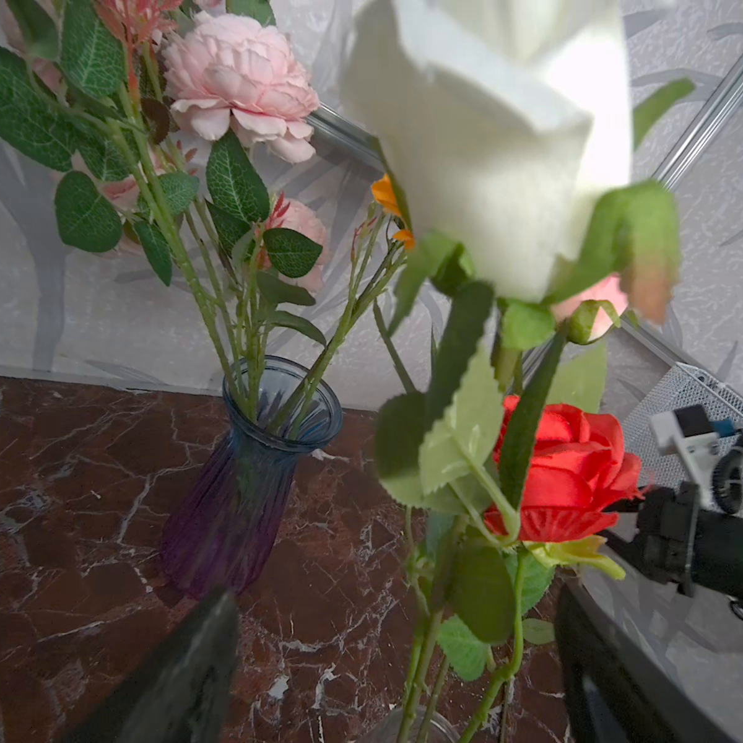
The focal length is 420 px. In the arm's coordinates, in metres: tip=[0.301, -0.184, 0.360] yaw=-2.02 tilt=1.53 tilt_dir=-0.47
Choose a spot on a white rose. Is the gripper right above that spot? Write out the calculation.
White rose: at (486, 91)
Where the gripper would land: (392, 611)
Offset right in the picture ≈ -0.035 m (measured parallel to the ground, though from here the point appears right of the landing spot)
Offset up in the picture ≈ 0.001 m
Picture right, in the arm's axes = (cos(yaw), sin(yaw)) = (cos(-2.02), sin(-2.02)) = (-0.434, -0.901)
Picture up, in the arm's axes = (-sin(yaw), cos(yaw)) = (0.901, -0.434)
Move = offset right · picture right + offset up · picture up = -0.035 · (-0.434, -0.901) + 0.001 · (0.901, -0.434) = (0.016, 0.031) m
Goal = tip + move = (0.301, -0.184) + (0.016, 0.031) = (0.317, -0.153) m
Distance to move = √(0.016² + 0.031²) = 0.035 m
Lined up (within 0.02 m)? 0.035 ≥ 0.02, so no
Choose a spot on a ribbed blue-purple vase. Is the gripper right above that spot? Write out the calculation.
Ribbed blue-purple vase: at (221, 527)
Where the gripper would land: (392, 611)
Offset right in the picture ≈ -0.034 m
Offset up in the picture ≈ 0.197 m
Picture right, in the arm's axes = (cos(yaw), sin(yaw)) = (cos(-2.02), sin(-2.02)) = (-0.434, -0.901)
Picture up, in the arm's axes = (-sin(yaw), cos(yaw)) = (0.901, -0.434)
Move = offset right · picture right + offset up · picture up = -0.034 · (-0.434, -0.901) + 0.197 · (0.901, -0.434) = (0.192, -0.055) m
Goal = tip + move = (0.301, -0.184) + (0.192, -0.055) = (0.493, -0.239) m
Distance to move = √(0.192² + (-0.055)²) = 0.200 m
Lined up (within 0.02 m)? 0.200 ≥ 0.02, so no
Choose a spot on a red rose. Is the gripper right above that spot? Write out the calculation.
Red rose: at (585, 473)
Where the gripper would land: (392, 611)
Offset right in the picture ≈ 0.077 m
Offset up in the picture ≈ 0.065 m
Picture right, in the arm's axes = (cos(yaw), sin(yaw)) = (cos(-2.02), sin(-2.02)) = (-0.434, -0.901)
Picture up, in the arm's axes = (-sin(yaw), cos(yaw)) = (0.901, -0.434)
Move = offset right · picture right + offset up · picture up = 0.077 · (-0.434, -0.901) + 0.065 · (0.901, -0.434) = (0.025, -0.098) m
Goal = tip + move = (0.301, -0.184) + (0.025, -0.098) = (0.326, -0.282) m
Distance to move = √(0.025² + (-0.098)²) = 0.101 m
Lined up (within 0.02 m)? 0.101 ≥ 0.02, so no
